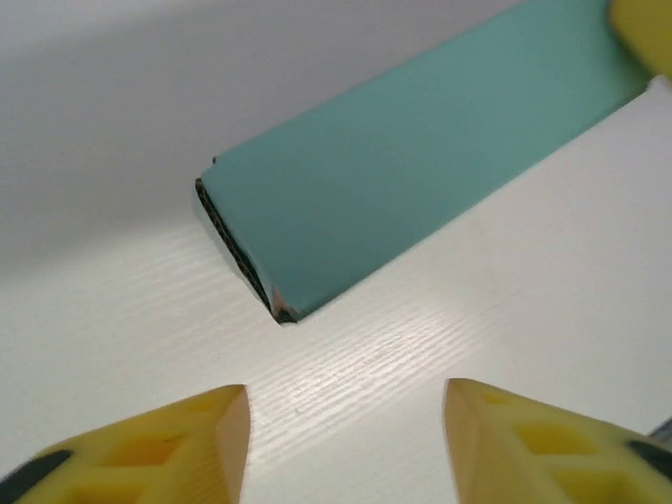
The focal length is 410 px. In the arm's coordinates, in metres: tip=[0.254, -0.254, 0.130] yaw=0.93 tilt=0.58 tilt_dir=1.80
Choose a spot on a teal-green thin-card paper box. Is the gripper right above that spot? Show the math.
Teal-green thin-card paper box: pixel (326, 196)
Where the gripper would land: (247, 317)
Error right in the picture ≈ -0.003 m
Error up in the picture ≈ 0.048 m
Picture right, in the arm's axes = (cos(yaw), sin(yaw)) = (cos(0.93), sin(0.93)) = (0.598, 0.802)
Picture up, in the arm's axes = (-sin(yaw), cos(yaw)) = (-0.802, 0.598)
Move = error right × picture right + error up × picture up = -0.003 × (0.598, 0.802) + 0.048 × (-0.802, 0.598) = (-0.040, 0.026) m
New position = tip + move = (0.254, -0.254) + (-0.040, 0.026) = (0.214, -0.228) m
Length of the move = √((-0.040)² + 0.026²) = 0.048 m
Lined up (within 0.02 m)? 0.048 ≥ 0.02, so no
